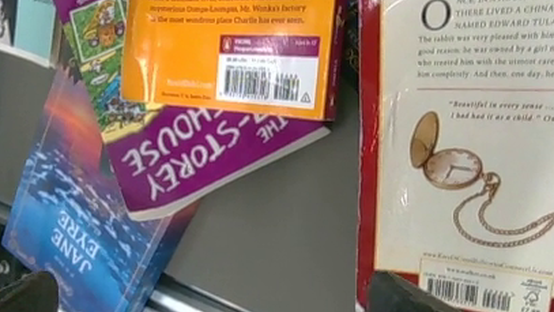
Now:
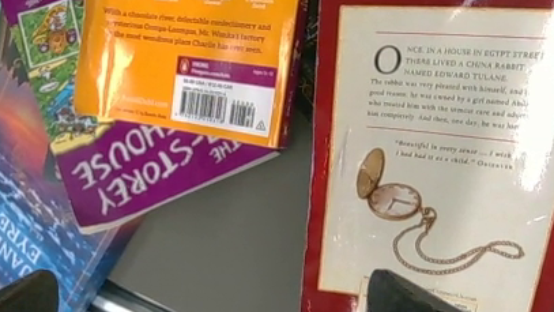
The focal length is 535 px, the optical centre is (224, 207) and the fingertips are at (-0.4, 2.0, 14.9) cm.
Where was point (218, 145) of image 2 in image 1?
[265, 124]
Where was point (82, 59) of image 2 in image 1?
[127, 46]
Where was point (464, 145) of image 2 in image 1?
[527, 99]
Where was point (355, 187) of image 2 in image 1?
[409, 156]
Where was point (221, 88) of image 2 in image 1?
[264, 63]
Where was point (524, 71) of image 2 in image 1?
out of view
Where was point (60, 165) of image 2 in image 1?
[111, 155]
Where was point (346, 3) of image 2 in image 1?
out of view
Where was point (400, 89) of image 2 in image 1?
[452, 45]
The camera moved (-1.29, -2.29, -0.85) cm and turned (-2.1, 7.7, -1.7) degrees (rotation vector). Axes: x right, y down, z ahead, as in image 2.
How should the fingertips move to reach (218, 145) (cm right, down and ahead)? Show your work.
Match in image 1: (265, 124)
Lens distortion: small
Without the rotation = (265, 124) rotated by (2.1, -7.7, 1.7) degrees = (196, 104)
Shift in y = 104 − 145 = -41 px
Pixels from centre = 104 − 207 = -103 px
Depth = (focal length × move down − pixels from centre × move ahead) ÷ shift = (535 × (-2.29) − (-103) × (-0.85)) ÷ (-41) = (-1225.15 − 87.55) ÷ (-41) = -1312.7 ÷ (-41) = 32.0 cm
Right of the camera = (x − centre x) × depth ÷ focal length = (218 − 224) × 32.0 ÷ 535 = -0.4 cm
Down from the camera = (y − centre y) × depth ÷ focal length = (145 − 207) × 32.0 ÷ 535 = -3.7 cm
Offset = (right, down, depth) − fingertips = (-0.4, -3.7, 32.0) − (-0.4, 2.0, 14.9) = (0.0, -5.7, 17.1) cm
Is that point where the fingertips would close? no
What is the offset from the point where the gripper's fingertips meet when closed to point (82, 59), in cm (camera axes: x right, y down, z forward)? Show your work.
Match in image 1: (127, 46)
Lens distortion: small
Without the rotation = (127, 46) rotated by (2.1, -7.7, 1.7) degrees = (54, 14)
Shift in y = 14 − 59 = -45 px
Pixels from centre = 14 − 207 = -193 px
Depth = (focal length × move down − pixels from centre × move ahead) ÷ shift = (535 × (-2.29) − (-193) × (-0.85)) ÷ (-45) = (-1225.15 − 164.05) ÷ (-45) = -1389.2 ÷ (-45) = 30.9 cm
Right of the camera = (x − centre x) × depth ÷ focal length = (82 − 224) × 30.9 ÷ 535 = -8.2 cm
Down from the camera = (y − centre y) × depth ÷ focal length = (59 − 207) × 30.9 ÷ 535 = -8.5 cm
Offset = (right, down, depth) − fingertips = (-8.2, -8.5, 30.9) − (-0.4, 2.0, 14.9) = (-7.8, -10.5, 16.0) cm
Is that point where the fingertips would close? no
